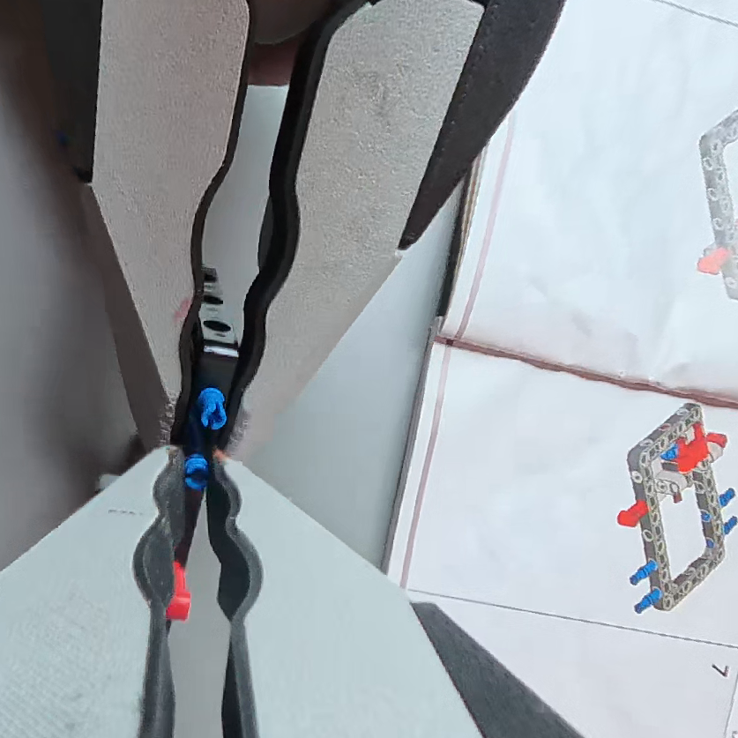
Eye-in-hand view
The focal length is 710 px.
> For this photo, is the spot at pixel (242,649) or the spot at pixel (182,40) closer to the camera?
The spot at pixel (242,649), I think.
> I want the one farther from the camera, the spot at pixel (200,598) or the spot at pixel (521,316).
That's the spot at pixel (521,316).
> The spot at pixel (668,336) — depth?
Roughly 27.8 cm from the viewpoint.
